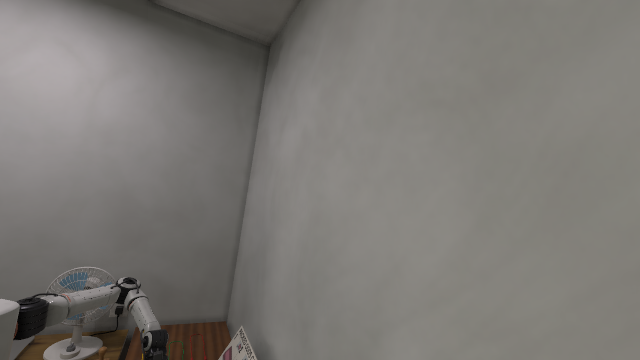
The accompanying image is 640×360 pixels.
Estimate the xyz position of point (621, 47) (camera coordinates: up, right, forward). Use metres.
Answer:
(0.141, 0.320, 0.296)

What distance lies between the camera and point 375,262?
0.59 metres

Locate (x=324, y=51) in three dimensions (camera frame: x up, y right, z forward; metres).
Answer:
(0.477, 0.017, 1.032)

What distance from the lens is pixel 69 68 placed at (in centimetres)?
144.3

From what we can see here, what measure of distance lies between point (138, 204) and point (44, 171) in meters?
0.44

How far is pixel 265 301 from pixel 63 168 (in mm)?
1256

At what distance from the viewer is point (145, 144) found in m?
1.59

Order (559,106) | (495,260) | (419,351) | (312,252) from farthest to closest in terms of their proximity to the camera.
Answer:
(312,252) → (419,351) → (495,260) → (559,106)

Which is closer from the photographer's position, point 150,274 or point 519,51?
point 519,51

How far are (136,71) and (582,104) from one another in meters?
1.91

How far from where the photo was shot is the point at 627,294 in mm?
264

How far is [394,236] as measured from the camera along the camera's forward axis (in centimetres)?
55.5

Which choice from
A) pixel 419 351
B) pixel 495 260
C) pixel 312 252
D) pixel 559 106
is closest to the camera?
pixel 559 106

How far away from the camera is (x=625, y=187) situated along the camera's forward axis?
27.7 cm

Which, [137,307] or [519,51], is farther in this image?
[137,307]

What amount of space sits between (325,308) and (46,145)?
5.337 feet

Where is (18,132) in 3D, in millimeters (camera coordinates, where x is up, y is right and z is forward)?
(232, -1472, 1358)

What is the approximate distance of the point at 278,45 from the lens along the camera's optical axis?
5.603 ft

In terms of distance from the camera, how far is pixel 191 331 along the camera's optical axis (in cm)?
159.3

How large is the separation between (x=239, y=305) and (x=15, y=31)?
177.4cm

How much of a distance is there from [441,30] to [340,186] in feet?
1.40

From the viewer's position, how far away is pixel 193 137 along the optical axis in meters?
1.70

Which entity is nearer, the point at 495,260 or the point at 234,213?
the point at 495,260
